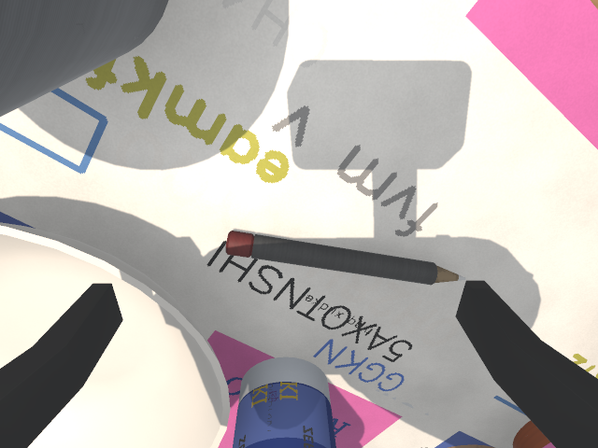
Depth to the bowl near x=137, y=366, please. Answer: Depth: 6.9 inches.
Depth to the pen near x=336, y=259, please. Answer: Depth: 5.6 inches.
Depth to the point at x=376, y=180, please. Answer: Depth: 5.4 inches.
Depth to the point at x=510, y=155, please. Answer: Depth: 5.3 inches.
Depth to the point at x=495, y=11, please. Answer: Depth: 4.4 inches.
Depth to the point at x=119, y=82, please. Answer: Depth: 4.6 inches.
